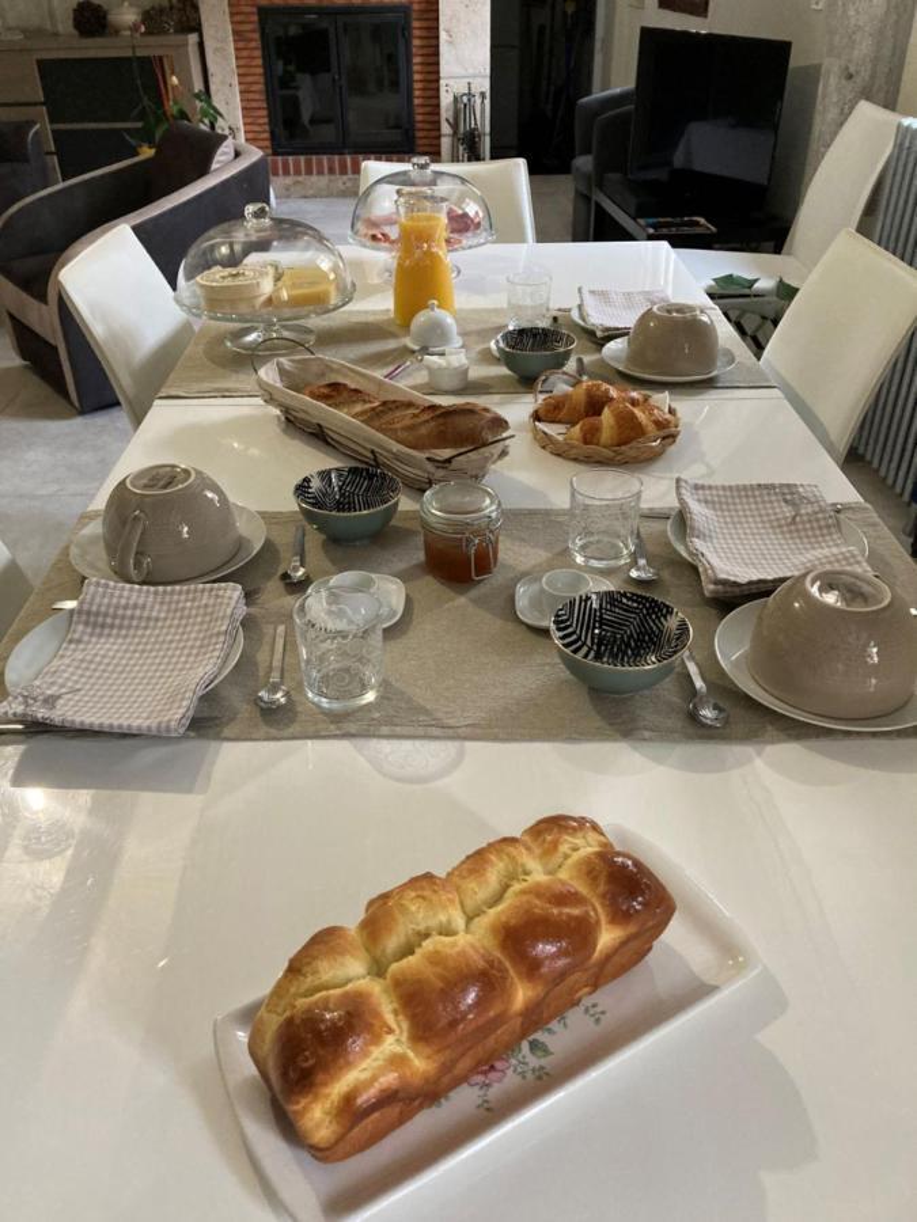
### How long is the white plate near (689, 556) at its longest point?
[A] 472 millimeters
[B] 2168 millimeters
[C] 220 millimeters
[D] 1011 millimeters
C

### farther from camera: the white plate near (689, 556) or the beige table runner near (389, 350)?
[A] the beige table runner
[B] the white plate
A

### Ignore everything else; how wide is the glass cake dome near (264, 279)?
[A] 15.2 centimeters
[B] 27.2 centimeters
B

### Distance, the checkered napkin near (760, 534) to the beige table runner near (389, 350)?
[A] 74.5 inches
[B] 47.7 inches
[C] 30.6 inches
C

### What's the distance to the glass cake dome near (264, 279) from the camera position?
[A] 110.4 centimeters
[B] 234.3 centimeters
B

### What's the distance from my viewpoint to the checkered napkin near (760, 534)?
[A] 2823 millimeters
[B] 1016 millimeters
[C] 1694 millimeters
C

